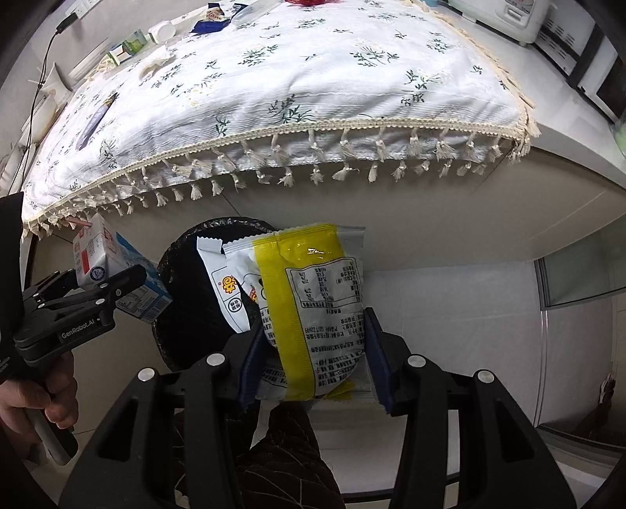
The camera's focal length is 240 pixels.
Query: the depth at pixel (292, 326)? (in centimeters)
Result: 10.1
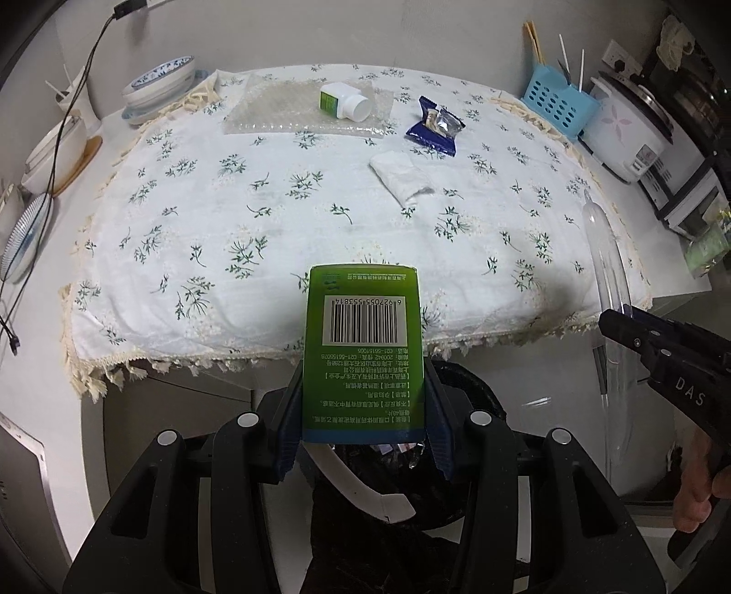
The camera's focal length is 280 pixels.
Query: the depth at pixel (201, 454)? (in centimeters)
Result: 6.4
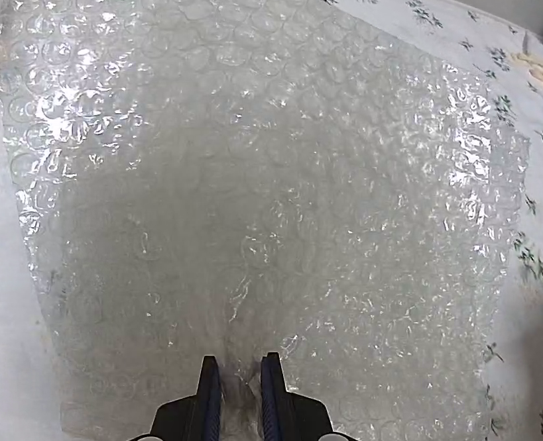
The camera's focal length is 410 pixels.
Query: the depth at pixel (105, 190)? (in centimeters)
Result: 12.4
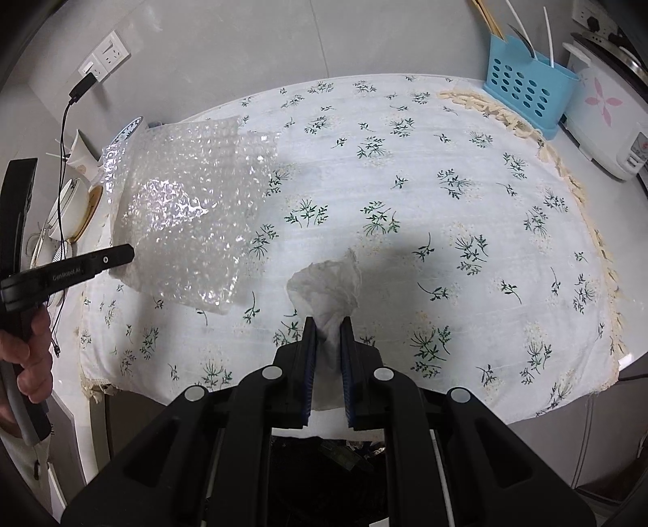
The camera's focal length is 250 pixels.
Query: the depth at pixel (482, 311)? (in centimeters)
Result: 19.3
